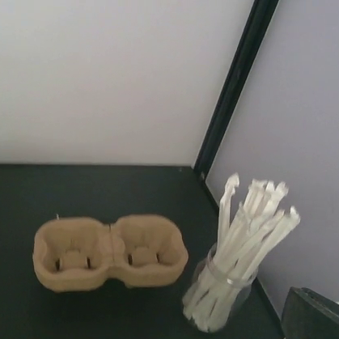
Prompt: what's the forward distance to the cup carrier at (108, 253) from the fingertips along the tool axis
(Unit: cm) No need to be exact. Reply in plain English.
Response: In the gripper's forward direction, the gap from the tips to the cup carrier at (108, 253) measures 29 centimeters.

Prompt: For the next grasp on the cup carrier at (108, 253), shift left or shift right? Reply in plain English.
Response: The cup carrier at (108, 253) is positioned to the gripper's left.

